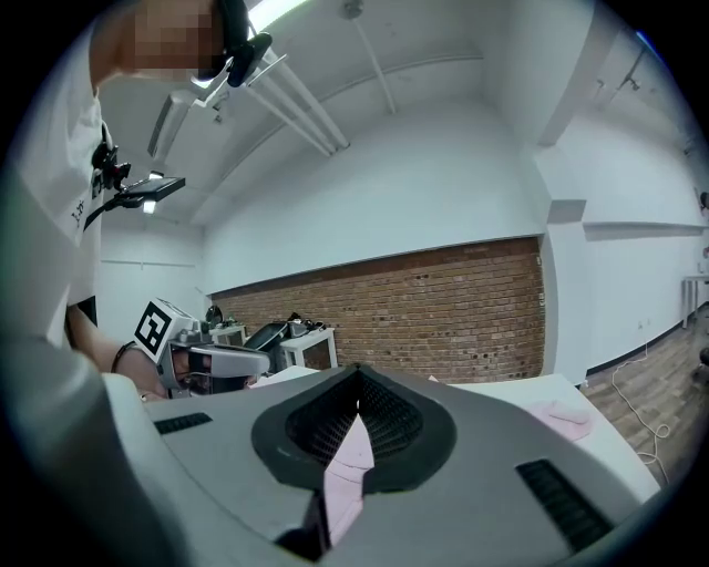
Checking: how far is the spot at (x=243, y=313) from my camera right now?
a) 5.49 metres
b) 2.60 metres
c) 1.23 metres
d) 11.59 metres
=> b)
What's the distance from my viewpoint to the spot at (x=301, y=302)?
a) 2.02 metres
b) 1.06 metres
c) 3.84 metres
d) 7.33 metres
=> a)
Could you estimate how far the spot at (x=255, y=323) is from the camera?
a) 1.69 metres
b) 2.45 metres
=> b)
